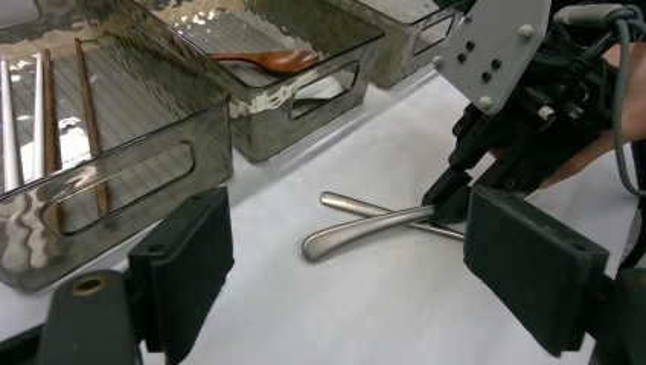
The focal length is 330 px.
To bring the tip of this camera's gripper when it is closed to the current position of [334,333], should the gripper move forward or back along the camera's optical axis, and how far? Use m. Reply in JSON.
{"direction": "forward", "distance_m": 0.088}

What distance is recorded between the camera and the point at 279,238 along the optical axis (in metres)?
0.24

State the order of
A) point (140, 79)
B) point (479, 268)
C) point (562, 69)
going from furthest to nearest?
point (140, 79)
point (562, 69)
point (479, 268)

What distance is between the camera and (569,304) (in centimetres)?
6.4

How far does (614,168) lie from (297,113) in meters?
0.34

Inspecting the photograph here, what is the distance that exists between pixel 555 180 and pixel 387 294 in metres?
0.14

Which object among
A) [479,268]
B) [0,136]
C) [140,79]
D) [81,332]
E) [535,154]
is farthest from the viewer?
[140,79]

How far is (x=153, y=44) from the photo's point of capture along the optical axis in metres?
0.27

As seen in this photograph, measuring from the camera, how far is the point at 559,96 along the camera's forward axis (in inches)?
6.95

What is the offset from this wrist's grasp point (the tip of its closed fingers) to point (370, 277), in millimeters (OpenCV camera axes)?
(24, 58, 115)

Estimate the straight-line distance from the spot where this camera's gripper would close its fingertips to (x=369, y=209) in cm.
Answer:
15.1

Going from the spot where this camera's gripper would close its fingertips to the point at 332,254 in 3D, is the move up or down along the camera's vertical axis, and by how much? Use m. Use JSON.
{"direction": "down", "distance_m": 0.044}

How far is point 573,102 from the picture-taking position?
0.575ft

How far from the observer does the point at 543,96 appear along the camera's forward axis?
0.18m

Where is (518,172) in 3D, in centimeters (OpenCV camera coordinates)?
(12.3, -0.7, 20.6)

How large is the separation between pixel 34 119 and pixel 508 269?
0.35m

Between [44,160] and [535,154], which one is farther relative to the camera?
[44,160]

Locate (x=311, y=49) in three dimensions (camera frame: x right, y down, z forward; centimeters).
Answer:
(-1.3, -15.2, 37.4)

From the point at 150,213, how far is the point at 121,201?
3.4cm

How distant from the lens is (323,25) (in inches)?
13.56

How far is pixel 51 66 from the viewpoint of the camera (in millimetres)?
318

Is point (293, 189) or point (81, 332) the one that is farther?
point (293, 189)

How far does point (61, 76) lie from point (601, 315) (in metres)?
0.41

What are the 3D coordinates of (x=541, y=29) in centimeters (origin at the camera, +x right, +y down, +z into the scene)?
(10.2, -7.2, 15.3)

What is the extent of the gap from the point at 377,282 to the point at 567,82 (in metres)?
0.16

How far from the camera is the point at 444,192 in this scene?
253 millimetres

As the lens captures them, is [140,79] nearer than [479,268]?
No
